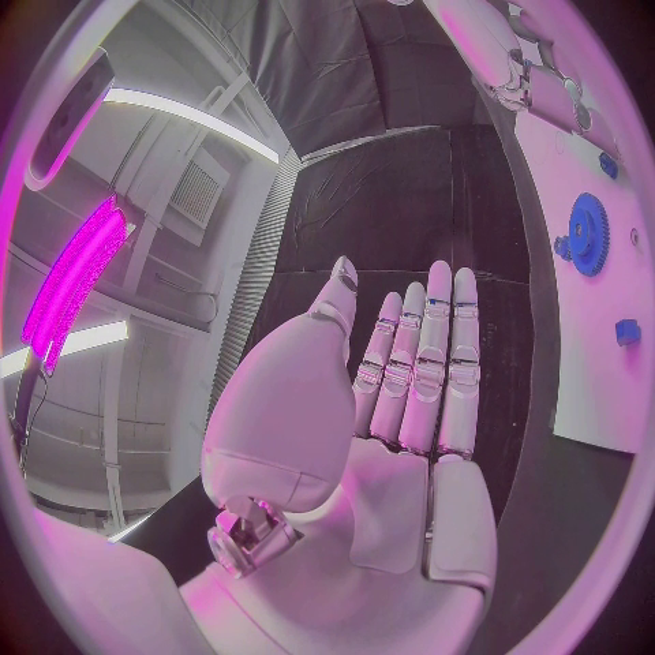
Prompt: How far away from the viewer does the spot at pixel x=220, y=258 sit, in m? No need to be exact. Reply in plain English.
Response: The camera is separated from the spot at pixel x=220, y=258 by 1.81 m.

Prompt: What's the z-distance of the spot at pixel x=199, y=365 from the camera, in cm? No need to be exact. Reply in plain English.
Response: The distance from the camera to the spot at pixel x=199, y=365 is 171 cm.

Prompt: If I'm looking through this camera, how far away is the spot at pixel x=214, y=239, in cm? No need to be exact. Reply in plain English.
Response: The spot at pixel x=214, y=239 has a depth from the camera of 184 cm.

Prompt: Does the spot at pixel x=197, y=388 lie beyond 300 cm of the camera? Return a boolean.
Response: False

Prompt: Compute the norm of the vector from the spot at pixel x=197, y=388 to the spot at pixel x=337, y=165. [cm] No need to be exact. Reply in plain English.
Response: Measured point to point, the spot at pixel x=197, y=388 and the spot at pixel x=337, y=165 are 215 cm apart.

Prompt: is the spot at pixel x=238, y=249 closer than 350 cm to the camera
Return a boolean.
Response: True

